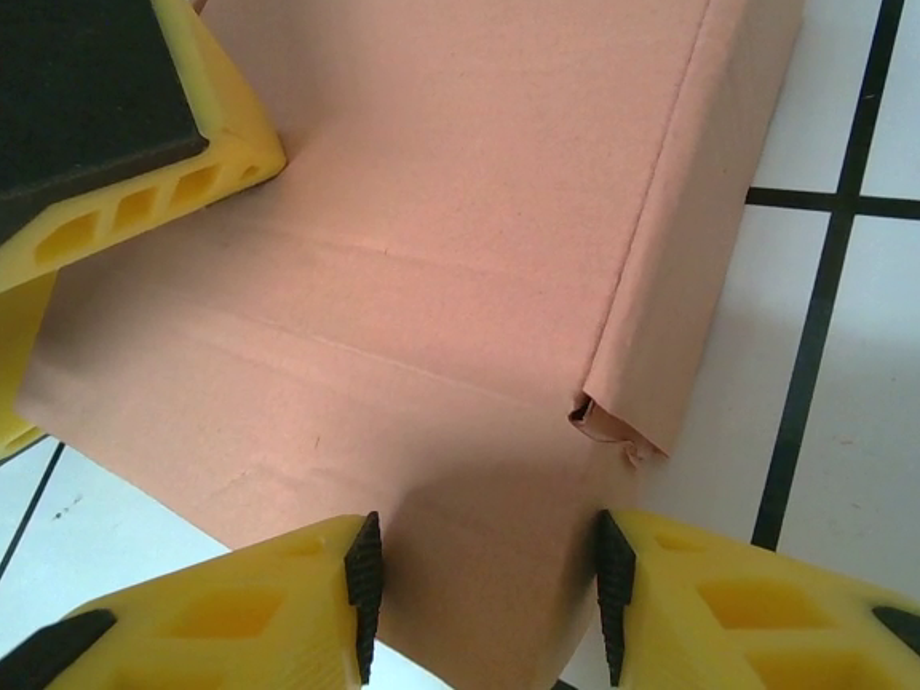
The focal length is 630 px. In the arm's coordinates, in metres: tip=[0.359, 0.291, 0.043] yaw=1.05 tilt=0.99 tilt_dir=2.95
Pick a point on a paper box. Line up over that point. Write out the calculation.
Paper box: pixel (519, 114)
Going straight down, the gripper lands at: (489, 546)
Gap right in the picture ≈ 0.014 m
Gap up in the picture ≈ 0.067 m
Picture right, in the arm's axes = (cos(yaw), sin(yaw)) = (cos(1.05), sin(1.05)) = (0.498, 0.867)
Picture up, in the arm's axes = (-sin(yaw), cos(yaw)) = (-0.867, 0.498)
Move = gap right × picture right + gap up × picture up = 0.014 × (0.498, 0.867) + 0.067 × (-0.867, 0.498) = (-0.051, 0.046) m
New position = tip + move = (0.359, 0.291) + (-0.051, 0.046) = (0.308, 0.337) m
Distance to move = √((-0.051)² + 0.046²) = 0.069 m
Already lined up (within 0.02 m)? 0.069 ≥ 0.02, so no
